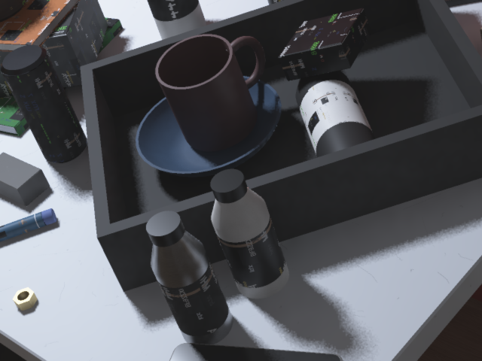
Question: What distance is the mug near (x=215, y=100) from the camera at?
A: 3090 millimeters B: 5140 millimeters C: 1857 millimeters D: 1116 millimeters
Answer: D

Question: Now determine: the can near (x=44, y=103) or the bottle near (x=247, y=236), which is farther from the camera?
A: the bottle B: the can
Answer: B

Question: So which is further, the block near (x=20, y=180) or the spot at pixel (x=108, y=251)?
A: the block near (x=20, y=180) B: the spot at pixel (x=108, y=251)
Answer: A

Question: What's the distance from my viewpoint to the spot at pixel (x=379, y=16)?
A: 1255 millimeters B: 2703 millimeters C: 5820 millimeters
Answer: A

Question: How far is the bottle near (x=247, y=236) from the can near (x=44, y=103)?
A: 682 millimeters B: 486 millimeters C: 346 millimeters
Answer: C

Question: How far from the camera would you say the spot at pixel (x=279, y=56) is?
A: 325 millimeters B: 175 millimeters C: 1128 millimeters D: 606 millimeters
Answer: C

